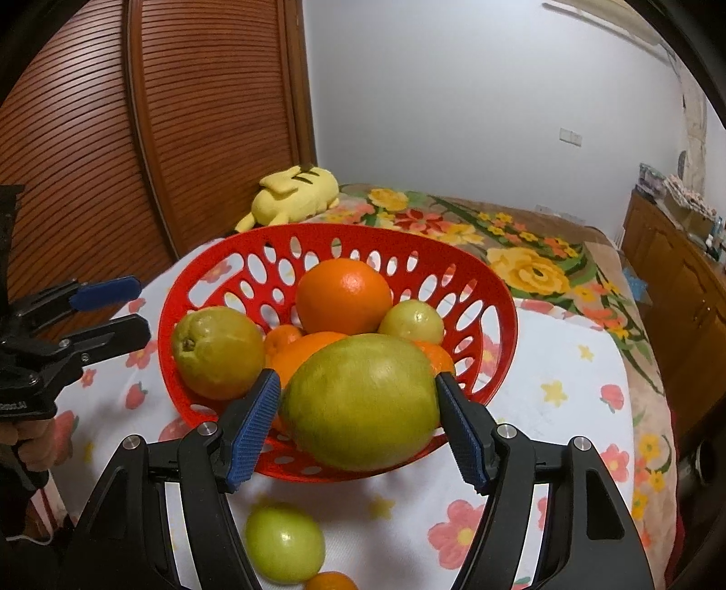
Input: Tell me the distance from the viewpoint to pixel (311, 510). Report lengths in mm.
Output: ~155 mm
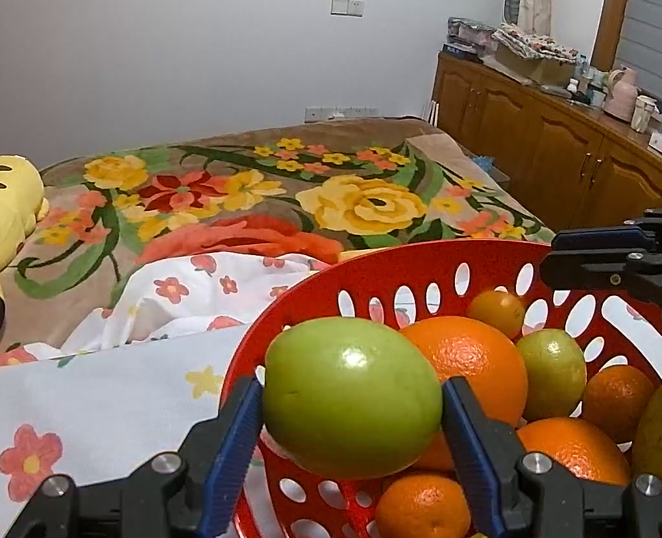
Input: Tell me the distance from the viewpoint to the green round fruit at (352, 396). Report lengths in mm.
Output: ~101 mm
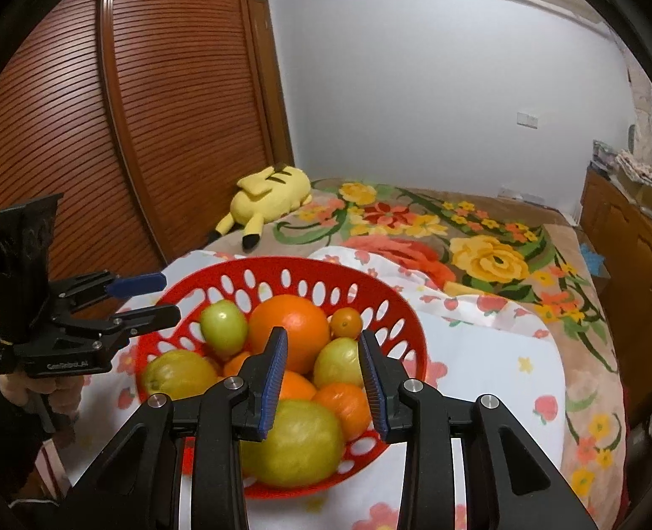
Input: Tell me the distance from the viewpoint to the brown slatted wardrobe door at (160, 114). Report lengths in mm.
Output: ~643 mm
